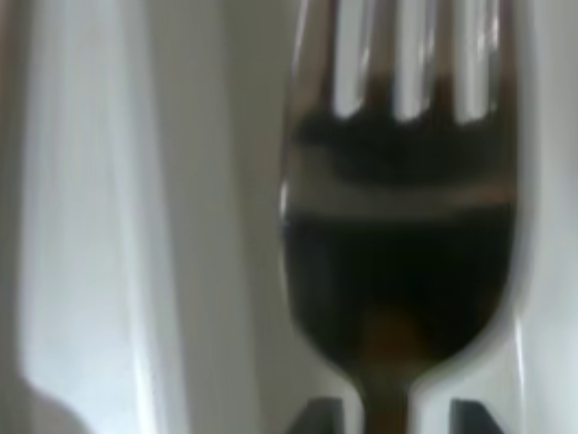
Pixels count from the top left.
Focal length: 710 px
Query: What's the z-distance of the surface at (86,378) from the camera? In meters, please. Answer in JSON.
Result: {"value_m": 0.200}
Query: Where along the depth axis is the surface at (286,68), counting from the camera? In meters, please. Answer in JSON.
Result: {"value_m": 0.189}
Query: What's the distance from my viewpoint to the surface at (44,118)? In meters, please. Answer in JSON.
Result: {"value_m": 0.193}
